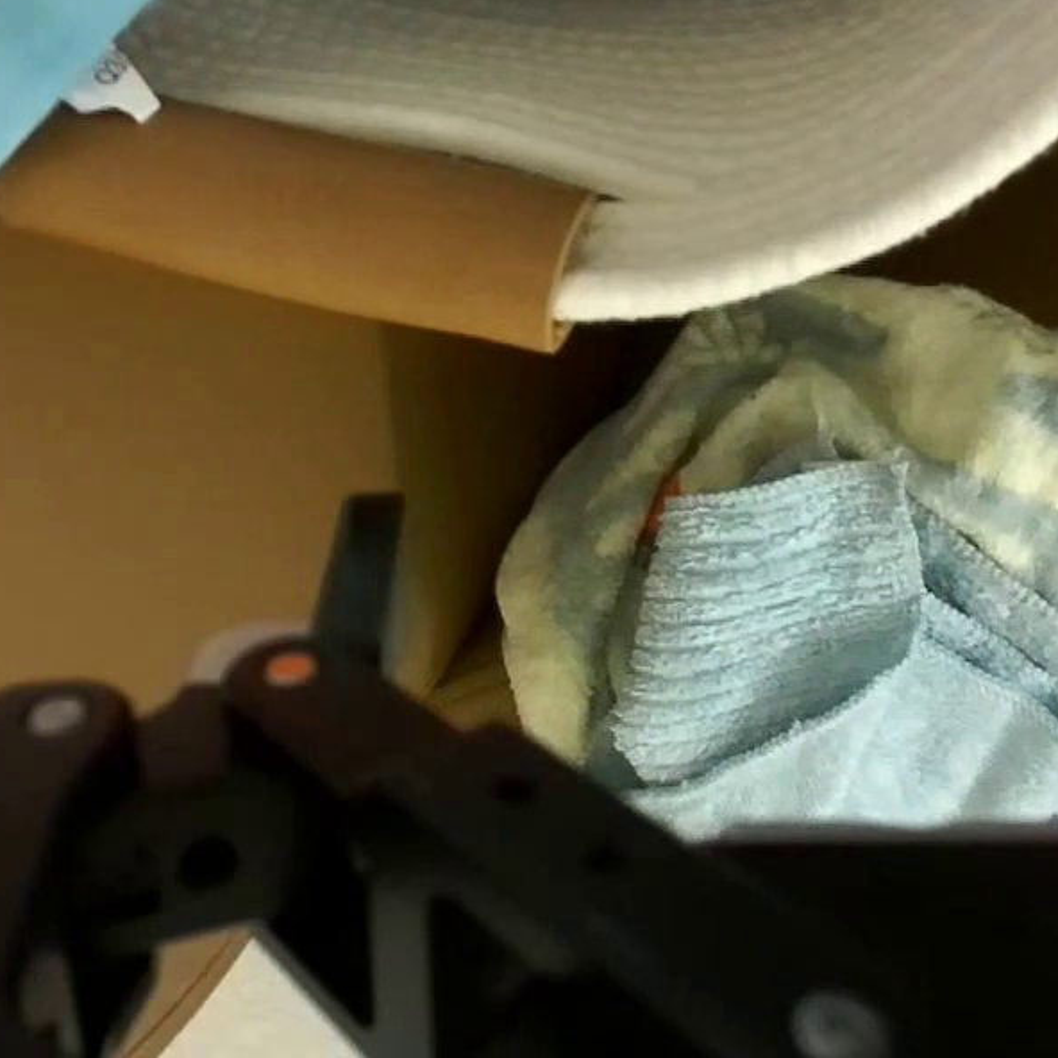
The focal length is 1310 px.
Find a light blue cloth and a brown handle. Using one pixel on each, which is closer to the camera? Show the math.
Light blue cloth: pixel (808, 649), depth: about 35.1 cm
Brown handle: pixel (308, 220), depth: about 24.9 cm
Compare the depths: 24.9 < 35.1
Answer: brown handle
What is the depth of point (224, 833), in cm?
11.4
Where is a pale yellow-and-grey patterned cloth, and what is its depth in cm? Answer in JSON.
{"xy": [948, 395], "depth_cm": 34.3}
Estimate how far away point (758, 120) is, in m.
0.28
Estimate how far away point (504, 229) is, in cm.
24.4
